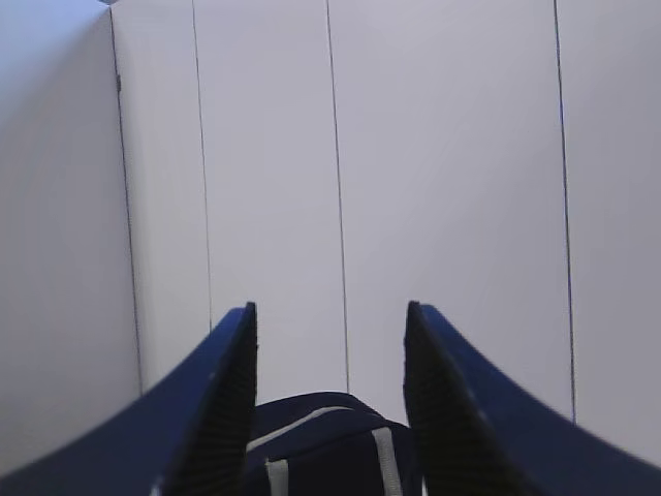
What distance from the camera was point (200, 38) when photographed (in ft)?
3.766

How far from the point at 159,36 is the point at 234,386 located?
4.316 ft

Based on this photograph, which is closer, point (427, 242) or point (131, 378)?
point (427, 242)

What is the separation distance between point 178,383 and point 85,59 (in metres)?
1.442

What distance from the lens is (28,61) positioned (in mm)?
1192

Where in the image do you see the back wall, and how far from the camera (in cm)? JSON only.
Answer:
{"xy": [444, 155], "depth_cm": 80.1}

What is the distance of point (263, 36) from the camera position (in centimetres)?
102.4

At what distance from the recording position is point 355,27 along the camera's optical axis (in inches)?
34.85

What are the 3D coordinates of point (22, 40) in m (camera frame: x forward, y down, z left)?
(1.182, -0.436, 0.718)

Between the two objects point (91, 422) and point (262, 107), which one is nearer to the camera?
point (262, 107)

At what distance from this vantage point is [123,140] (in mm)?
1386

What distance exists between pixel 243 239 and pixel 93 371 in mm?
584

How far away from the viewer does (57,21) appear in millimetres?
1251

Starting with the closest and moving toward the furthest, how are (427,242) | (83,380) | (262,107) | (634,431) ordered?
1. (634,431)
2. (427,242)
3. (262,107)
4. (83,380)

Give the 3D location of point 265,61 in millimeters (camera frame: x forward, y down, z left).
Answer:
(1026, -338, 134)

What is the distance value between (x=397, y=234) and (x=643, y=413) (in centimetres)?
42.8

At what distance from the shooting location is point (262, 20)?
1023 mm

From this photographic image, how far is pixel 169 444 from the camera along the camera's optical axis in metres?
0.066
